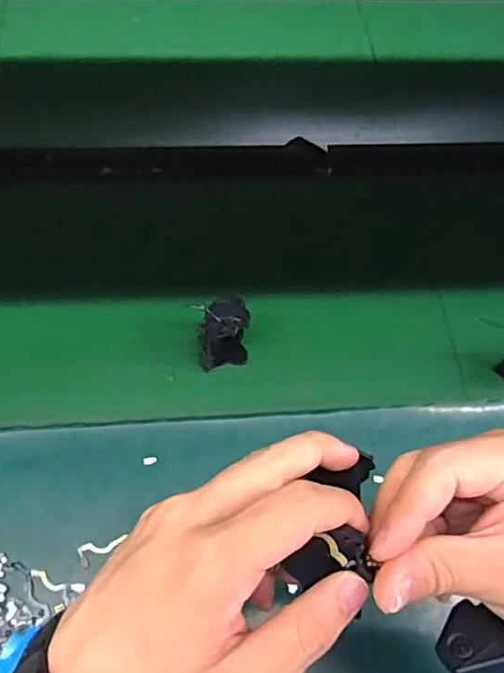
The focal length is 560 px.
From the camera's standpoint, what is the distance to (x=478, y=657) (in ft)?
0.828

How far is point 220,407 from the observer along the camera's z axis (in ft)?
1.686

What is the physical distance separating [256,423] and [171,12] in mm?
587

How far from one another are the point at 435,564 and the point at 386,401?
0.313m

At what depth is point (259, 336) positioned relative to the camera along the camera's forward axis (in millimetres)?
567

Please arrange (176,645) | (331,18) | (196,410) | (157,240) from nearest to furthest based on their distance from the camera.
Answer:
(176,645) < (196,410) < (157,240) < (331,18)

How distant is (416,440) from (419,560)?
30.0 cm

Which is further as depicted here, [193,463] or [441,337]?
[441,337]

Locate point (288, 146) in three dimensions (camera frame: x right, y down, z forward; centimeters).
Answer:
(4.3, -22.7, 69.0)

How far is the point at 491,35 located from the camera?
0.882m

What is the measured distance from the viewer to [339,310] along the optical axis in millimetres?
592

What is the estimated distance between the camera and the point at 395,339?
22.65 inches

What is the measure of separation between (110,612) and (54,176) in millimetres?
538

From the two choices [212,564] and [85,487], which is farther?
[85,487]

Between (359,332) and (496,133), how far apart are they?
70.3 centimetres

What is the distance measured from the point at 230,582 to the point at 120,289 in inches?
19.85

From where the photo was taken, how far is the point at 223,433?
0.496 metres

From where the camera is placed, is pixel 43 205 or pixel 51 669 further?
pixel 43 205

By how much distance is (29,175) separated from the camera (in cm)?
63.2

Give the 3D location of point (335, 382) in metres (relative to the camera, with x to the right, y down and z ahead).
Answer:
(0.080, 0.046, 0.546)

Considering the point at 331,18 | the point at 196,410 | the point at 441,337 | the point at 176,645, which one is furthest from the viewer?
the point at 331,18

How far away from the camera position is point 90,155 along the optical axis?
635mm

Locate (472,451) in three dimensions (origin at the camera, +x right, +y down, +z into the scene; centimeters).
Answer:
(9.2, 4.9, 23.6)
